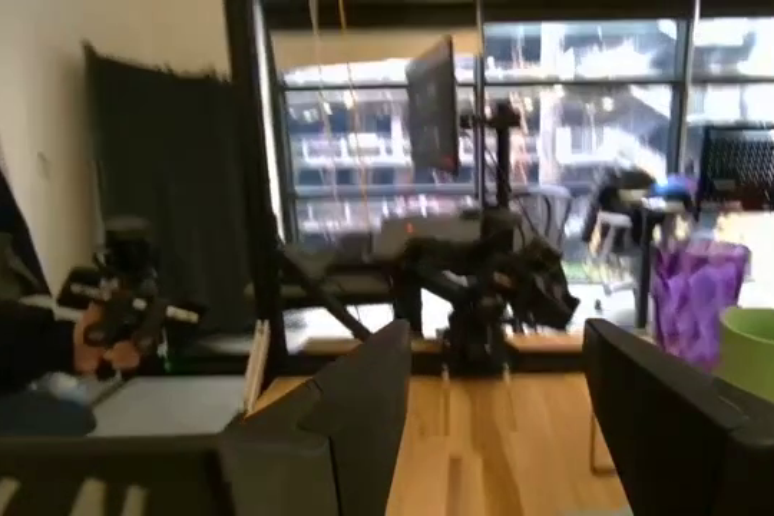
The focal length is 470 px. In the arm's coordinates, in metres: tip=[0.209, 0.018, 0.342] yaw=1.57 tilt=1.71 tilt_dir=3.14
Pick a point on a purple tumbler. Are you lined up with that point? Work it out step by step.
Purple tumbler: at (700, 265)
Spot straight below the gripper: below the picture
Offset right in the picture ≈ 0.225 m
Offset up in the picture ≈ 0.337 m
Picture right, in the arm's axes = (cos(yaw), sin(yaw)) = (cos(1.57), sin(1.57)) = (0.001, 1.000)
Picture up, in the arm's axes = (-sin(yaw), cos(yaw)) = (-1.000, 0.001)
Move = offset right * picture right + offset up * picture up = 0.225 * (0.001, 1.000) + 0.337 * (-1.000, 0.001) = (-0.337, 0.225) m
New position = tip + move = (0.209, 0.018) + (-0.337, 0.225) = (-0.128, 0.243) m
Length of the move = sqrt((-0.337)^2 + 0.225^2) = 0.405 m
Lined up (within 0.02 m)? 0.405 >= 0.02, so no
